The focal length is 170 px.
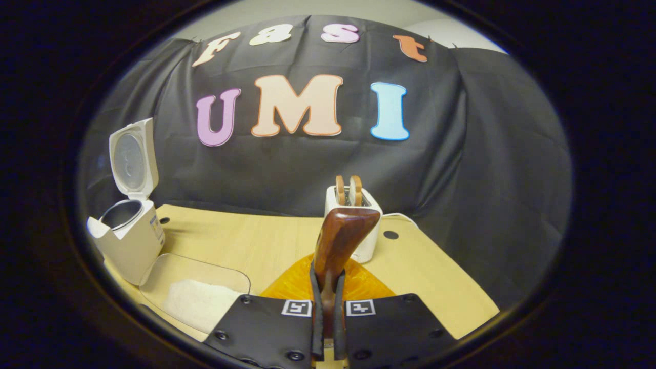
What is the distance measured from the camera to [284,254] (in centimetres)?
38.7

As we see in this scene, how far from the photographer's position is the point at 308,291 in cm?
7.9

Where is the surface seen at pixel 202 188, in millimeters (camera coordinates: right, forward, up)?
(-614, 641, 0)

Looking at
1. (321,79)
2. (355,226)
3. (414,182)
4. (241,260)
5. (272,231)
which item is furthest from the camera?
(414,182)

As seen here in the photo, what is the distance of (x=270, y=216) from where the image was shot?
1.906 feet

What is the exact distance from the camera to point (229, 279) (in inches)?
10.38

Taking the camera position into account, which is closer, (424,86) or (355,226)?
(355,226)

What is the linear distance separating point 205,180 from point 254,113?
16.77 inches

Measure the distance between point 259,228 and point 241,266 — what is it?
18.8 centimetres

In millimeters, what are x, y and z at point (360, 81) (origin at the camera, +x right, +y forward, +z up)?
(143, 566, 526)

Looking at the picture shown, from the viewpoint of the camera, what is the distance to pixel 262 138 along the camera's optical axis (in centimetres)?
60.8

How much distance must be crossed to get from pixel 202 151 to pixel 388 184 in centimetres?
87.0

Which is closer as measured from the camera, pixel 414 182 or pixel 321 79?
pixel 321 79

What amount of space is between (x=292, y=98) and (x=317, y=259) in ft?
2.212

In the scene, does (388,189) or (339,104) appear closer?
(339,104)

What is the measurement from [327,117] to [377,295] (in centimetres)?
66.1

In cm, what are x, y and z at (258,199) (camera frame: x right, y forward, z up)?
(-30.5, 68.2, -5.7)

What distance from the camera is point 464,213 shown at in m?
0.607

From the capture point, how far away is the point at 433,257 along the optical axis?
379mm

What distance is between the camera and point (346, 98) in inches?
23.04

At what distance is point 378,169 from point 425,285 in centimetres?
51.2

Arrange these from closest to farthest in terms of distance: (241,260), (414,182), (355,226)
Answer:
(355,226) < (241,260) < (414,182)

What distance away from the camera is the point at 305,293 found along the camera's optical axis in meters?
0.076
